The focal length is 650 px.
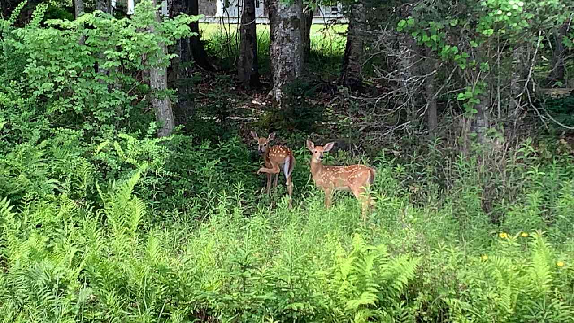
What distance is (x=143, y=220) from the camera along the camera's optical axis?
5.77 metres

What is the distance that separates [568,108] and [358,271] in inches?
334

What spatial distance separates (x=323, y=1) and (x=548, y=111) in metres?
4.44

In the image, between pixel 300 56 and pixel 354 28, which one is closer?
pixel 354 28

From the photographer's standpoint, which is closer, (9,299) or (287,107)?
(9,299)

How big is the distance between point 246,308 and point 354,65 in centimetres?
1069

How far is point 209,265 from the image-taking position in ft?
14.5

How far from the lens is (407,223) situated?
5238mm

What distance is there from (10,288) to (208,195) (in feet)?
9.55

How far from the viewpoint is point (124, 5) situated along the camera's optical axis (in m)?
15.5

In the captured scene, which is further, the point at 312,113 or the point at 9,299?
the point at 312,113

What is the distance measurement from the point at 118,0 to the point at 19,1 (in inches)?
180

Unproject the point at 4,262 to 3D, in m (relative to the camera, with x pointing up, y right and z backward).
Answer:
(-0.72, -2.00, -4.62)

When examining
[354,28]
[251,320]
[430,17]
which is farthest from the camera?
[354,28]

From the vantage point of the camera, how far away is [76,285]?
3.98 metres

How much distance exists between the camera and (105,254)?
4520 millimetres

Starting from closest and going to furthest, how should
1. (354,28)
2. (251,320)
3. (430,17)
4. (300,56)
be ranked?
(251,320)
(430,17)
(354,28)
(300,56)

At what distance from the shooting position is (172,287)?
4090 millimetres

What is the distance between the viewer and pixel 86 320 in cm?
387

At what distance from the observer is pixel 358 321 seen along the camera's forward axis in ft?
12.4

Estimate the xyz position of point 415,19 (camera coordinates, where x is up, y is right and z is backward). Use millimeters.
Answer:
(1538, 1402, -7074)

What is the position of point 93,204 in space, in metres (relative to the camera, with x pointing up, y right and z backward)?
(-0.41, -1.87, -6.29)

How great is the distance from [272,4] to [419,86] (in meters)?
5.19
